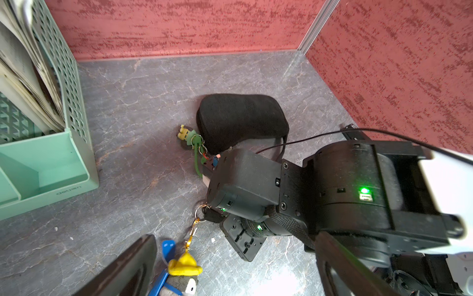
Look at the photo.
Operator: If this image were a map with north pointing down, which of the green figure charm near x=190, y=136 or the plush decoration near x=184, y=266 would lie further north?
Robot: the plush decoration
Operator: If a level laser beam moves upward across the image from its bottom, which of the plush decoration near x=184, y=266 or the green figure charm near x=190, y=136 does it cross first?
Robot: the plush decoration
